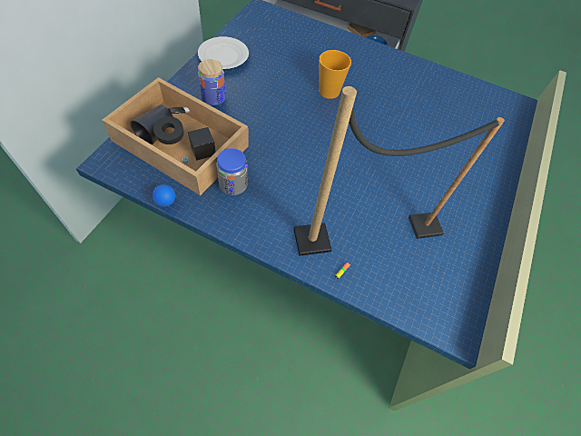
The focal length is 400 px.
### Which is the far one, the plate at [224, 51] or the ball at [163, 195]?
plate

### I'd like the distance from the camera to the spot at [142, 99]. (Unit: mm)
1062

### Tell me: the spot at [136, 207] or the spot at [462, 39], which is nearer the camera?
spot at [136, 207]

